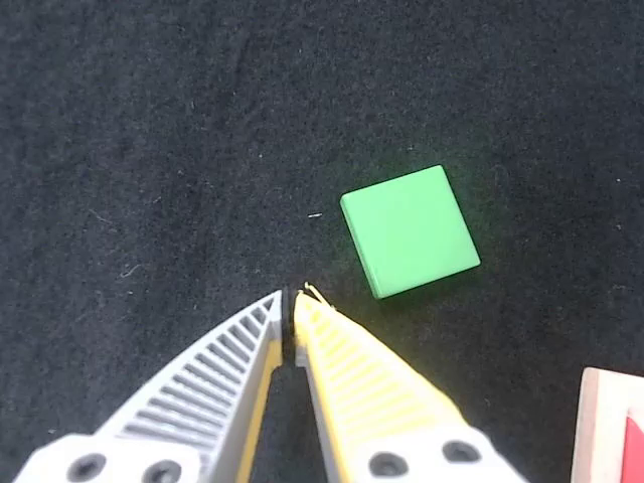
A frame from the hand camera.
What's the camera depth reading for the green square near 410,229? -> 14.5 centimeters
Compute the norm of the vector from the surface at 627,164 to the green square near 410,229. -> 8.6 centimeters
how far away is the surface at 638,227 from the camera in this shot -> 15.8 centimeters
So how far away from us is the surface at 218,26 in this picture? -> 16.2 centimeters
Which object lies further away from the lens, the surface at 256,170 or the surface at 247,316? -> the surface at 256,170
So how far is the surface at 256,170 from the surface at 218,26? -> 5.4 centimeters
